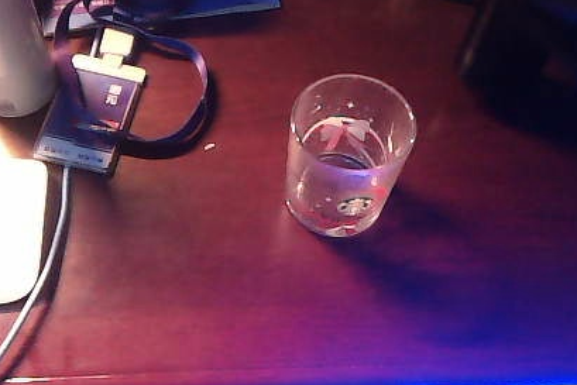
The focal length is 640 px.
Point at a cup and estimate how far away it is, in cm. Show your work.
Location: (351, 138)
Edge pixels: (342, 236), (358, 76)
Size in the image = √((358 - 342)² + (236 - 76)²) = 161 px
Physical size ≈ 11.2 cm
Distance = focal length × physical size / size in the image = 640 × 11.2 / 161 = 44.5 cm
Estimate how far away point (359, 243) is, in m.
0.462
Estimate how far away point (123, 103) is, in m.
0.510
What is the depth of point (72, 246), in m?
0.453
